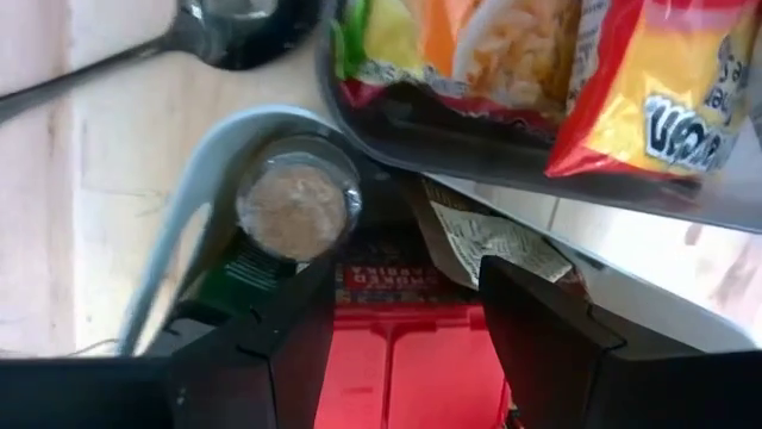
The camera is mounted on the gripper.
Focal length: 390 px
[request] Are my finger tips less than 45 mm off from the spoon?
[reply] no
